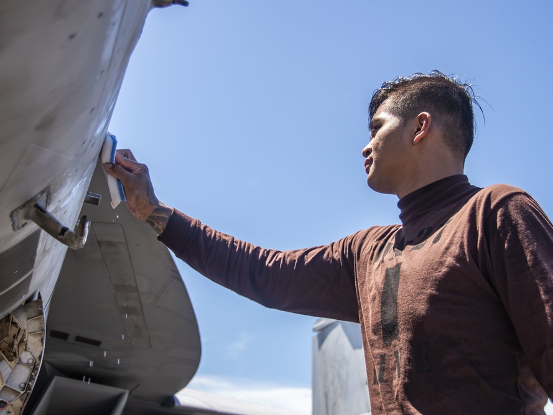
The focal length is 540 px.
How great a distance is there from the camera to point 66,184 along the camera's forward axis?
1.53 meters

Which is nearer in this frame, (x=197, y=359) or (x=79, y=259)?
(x=79, y=259)

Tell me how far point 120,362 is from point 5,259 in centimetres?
327

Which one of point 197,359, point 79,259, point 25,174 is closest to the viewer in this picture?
point 25,174

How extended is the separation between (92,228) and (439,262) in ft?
8.39

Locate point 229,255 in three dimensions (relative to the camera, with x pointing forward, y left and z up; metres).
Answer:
(2.23, 0.20, -0.20)

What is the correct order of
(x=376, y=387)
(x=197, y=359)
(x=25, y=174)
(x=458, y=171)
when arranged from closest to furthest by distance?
(x=25, y=174) < (x=376, y=387) < (x=458, y=171) < (x=197, y=359)

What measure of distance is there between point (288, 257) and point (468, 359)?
97 centimetres

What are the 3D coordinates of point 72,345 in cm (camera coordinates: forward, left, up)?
(437, 166, -112)

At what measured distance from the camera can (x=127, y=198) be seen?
87.5 inches

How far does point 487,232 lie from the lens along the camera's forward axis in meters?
1.50

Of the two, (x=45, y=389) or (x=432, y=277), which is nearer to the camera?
(x=432, y=277)

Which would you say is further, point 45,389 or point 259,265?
point 45,389

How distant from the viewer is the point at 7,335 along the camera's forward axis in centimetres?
207

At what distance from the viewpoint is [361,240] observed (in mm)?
2129

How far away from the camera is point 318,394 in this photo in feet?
21.5

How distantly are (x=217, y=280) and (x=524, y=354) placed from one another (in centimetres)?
124

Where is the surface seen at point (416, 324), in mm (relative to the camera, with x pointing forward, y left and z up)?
(1528, -402, -336)

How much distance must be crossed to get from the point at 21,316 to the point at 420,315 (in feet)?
4.79

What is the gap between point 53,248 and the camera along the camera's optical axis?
203 cm

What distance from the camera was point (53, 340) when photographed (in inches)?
172

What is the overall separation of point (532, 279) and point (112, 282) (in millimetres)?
3119

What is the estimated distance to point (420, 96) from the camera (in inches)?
81.9
